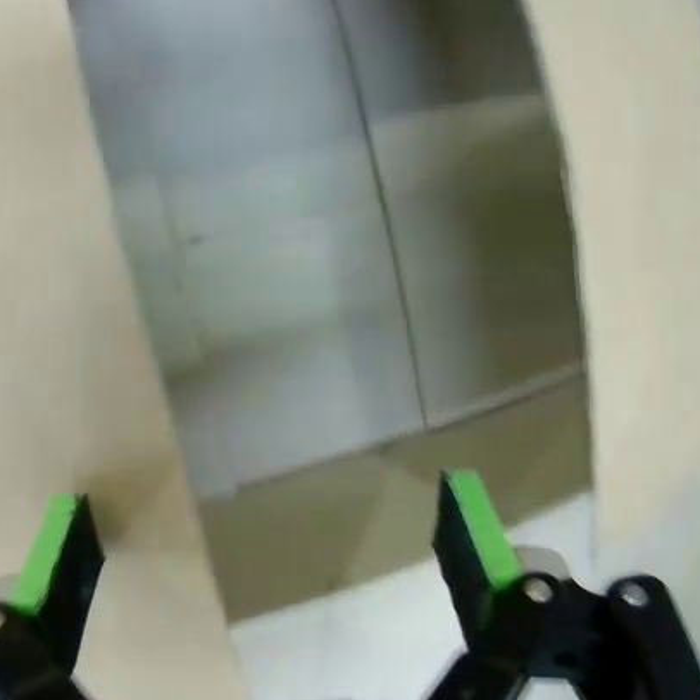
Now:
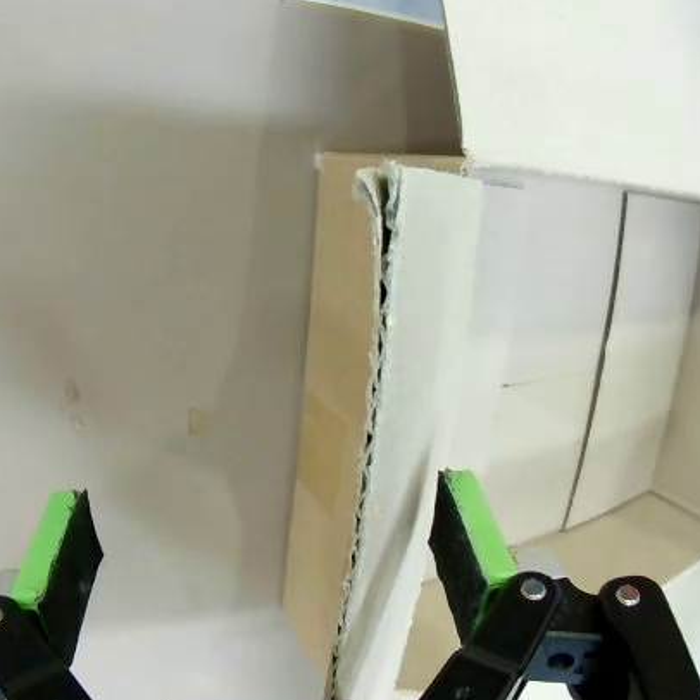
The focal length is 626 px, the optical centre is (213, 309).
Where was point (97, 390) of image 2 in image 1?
out of view
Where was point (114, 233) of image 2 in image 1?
out of view
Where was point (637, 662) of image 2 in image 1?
on the gripper
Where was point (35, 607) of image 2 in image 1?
on the gripper
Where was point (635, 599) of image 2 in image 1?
on the gripper
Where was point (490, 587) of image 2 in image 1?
on the gripper
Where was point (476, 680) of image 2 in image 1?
on the gripper
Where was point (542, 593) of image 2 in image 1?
on the gripper
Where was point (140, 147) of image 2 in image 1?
out of view
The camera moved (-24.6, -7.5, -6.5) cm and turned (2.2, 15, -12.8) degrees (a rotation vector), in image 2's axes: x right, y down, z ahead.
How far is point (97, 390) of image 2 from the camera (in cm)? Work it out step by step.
Same point in image 1: out of view, so can't triangulate
Estimated depth ≈ 26.3 cm
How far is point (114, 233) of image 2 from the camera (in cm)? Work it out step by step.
Same point in image 1: out of view, so can't triangulate
Estimated depth ≈ 25.0 cm
